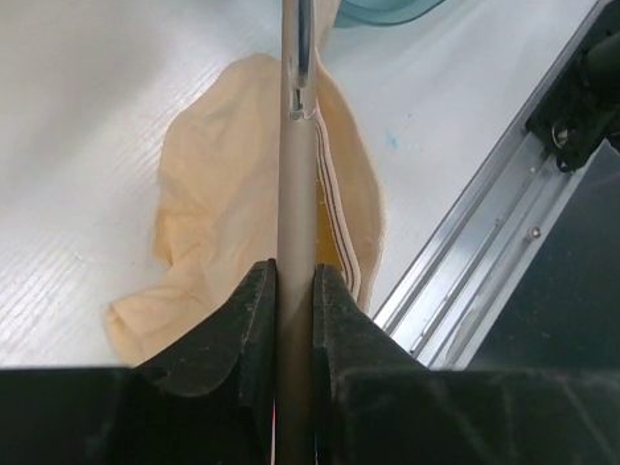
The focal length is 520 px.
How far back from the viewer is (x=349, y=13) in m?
0.339

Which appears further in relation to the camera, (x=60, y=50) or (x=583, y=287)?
(x=583, y=287)

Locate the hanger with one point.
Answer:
(295, 194)

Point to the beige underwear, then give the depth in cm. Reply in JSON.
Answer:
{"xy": [210, 209], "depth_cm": 37.6}

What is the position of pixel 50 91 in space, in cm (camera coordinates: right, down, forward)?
(-17.5, -9.5, 34.7)

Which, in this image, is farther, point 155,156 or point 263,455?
point 155,156

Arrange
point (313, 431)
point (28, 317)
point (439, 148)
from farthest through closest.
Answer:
point (439, 148) → point (28, 317) → point (313, 431)

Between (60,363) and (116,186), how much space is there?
0.392 feet

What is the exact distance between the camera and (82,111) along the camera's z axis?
1.156 feet

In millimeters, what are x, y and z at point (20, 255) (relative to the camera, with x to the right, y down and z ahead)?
(-184, 15, 330)

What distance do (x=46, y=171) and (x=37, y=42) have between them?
90mm

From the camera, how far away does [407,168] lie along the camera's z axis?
0.430 metres

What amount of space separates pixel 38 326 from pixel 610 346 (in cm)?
47.4

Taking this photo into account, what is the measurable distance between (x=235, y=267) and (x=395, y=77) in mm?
214

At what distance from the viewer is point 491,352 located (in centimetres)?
43.3

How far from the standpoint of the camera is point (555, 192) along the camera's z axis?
47.7 cm

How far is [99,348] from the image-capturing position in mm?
339

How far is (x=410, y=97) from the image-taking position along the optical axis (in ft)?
1.441

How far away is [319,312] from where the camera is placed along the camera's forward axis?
0.340 ft
